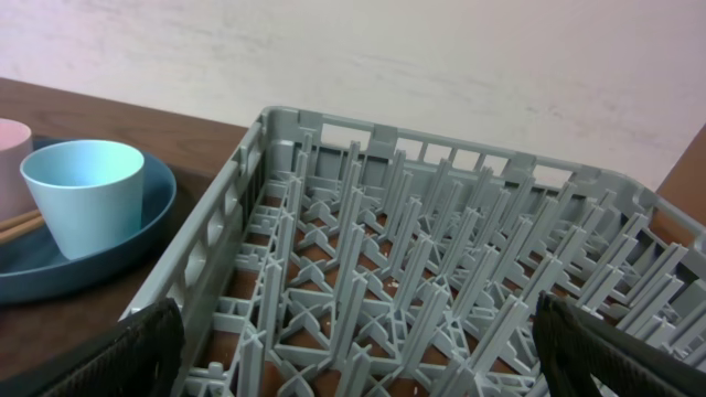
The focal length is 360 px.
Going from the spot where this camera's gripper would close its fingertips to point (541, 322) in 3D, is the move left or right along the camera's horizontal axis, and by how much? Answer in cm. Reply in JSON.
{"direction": "right", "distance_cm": 4.7}

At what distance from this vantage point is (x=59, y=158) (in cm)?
27.4

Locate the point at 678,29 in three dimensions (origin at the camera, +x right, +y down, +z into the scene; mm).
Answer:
(467, -238, 505)

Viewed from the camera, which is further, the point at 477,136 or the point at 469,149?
the point at 477,136

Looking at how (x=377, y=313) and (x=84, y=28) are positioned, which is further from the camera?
(x=84, y=28)

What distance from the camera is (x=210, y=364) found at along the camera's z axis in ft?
0.75

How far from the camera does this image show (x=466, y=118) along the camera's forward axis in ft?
1.90

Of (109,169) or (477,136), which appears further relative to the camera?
(477,136)

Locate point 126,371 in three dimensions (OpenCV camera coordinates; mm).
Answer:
(-47, 37, 75)

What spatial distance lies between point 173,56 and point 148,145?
161mm

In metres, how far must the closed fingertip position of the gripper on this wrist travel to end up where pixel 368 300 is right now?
0.22

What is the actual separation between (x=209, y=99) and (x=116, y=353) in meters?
0.57

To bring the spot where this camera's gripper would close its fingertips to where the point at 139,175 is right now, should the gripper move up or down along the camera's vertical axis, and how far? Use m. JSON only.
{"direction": "up", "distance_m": 0.051}

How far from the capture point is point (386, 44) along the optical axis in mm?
530

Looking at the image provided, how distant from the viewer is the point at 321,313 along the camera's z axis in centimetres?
28.8

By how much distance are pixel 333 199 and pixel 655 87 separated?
1.730 feet

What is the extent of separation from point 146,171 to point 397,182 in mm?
271

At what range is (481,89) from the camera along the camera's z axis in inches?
21.90

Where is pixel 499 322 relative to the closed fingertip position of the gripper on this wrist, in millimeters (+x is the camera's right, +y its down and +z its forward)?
(101, 50, 145)

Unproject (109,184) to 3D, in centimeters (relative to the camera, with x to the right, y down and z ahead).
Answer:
(-17.0, -0.9, 25.1)

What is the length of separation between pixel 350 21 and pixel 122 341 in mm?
529

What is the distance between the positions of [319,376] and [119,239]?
0.623 feet

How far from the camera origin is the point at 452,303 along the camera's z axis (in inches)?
13.00

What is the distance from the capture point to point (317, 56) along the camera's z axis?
54.3 cm

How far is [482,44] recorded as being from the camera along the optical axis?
0.53m

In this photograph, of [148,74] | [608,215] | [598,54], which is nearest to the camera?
[608,215]

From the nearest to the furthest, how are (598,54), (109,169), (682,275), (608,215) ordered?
(109,169), (682,275), (608,215), (598,54)
